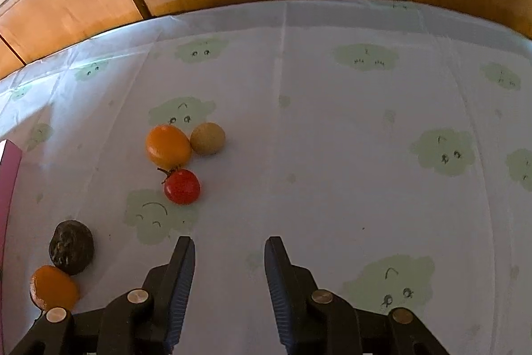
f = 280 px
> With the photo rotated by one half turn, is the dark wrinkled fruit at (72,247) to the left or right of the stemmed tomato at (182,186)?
right
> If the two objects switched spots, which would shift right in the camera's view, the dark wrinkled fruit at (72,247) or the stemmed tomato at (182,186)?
the dark wrinkled fruit
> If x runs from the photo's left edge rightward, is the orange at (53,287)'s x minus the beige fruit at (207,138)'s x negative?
yes
